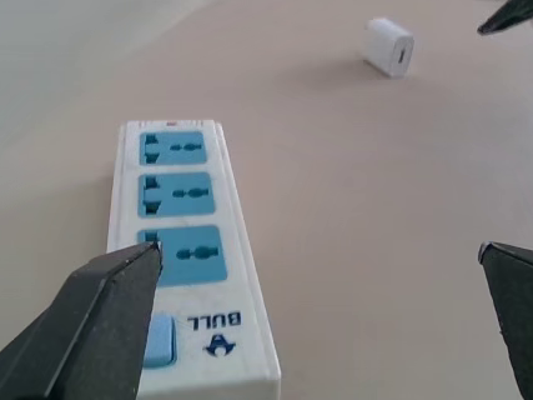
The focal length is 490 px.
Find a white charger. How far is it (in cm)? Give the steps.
Location: (390, 45)
Edge pixels: (382, 73), (392, 21)
Size in pixels = √((392 - 382)² + (73 - 21)²) = 53 px
Physical size ≈ 4.4 cm
Depth = focal length × physical size / size in pixels = 490 × 4.4 / 53 = 40.7 cm
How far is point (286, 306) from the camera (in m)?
0.223
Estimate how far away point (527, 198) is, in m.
0.304
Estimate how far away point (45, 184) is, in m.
0.280
